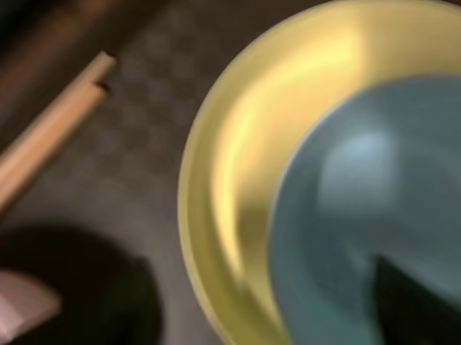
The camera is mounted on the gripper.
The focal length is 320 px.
Query: What left-right shift would put the TCP in line with the yellow plate at (358,43)?
Result: Right: 5.1 cm.
Query: In the wrist cam view, is the yellow plate at (358,43) up or down from where the gripper points, and by how much?
Result: Up: 6.3 cm.
Query: From where this photo was taken, how far away is the yellow plate at (358,43)?
Result: Roughly 15.5 cm.
